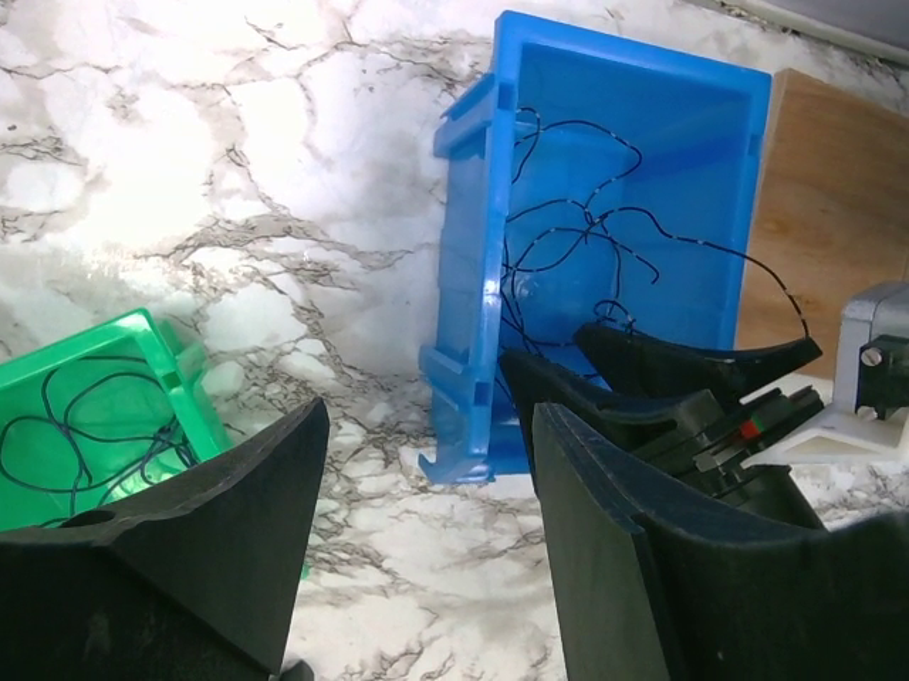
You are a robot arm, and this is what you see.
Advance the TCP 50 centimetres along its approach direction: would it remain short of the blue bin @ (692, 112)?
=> no
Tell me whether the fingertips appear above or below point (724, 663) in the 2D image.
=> above
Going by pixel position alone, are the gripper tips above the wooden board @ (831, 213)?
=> no
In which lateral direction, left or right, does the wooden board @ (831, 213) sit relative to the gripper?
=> right
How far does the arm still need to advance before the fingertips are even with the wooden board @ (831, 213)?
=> about 28.0 centimetres
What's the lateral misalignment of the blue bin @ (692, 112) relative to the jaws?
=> right 13.8 centimetres
